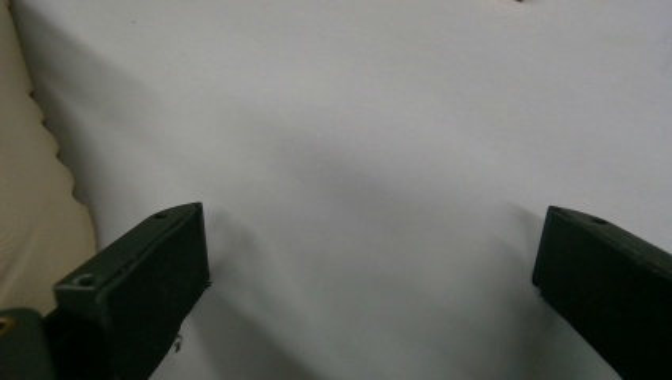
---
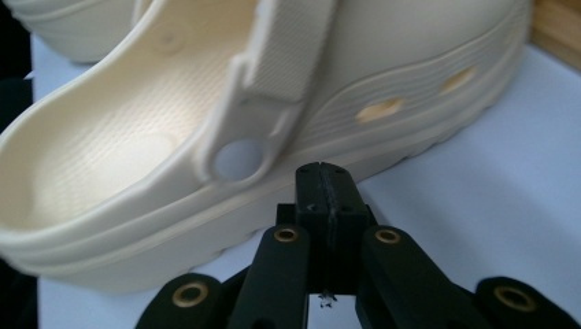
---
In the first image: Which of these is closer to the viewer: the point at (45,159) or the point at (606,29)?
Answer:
point at (45,159)
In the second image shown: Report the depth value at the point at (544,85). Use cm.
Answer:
14.5
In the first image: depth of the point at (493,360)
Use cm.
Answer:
10.4
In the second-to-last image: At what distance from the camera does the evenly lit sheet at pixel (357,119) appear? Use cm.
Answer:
12.9
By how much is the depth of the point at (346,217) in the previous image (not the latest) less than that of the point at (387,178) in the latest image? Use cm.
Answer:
2.1
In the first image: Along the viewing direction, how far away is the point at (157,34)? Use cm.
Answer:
14.5
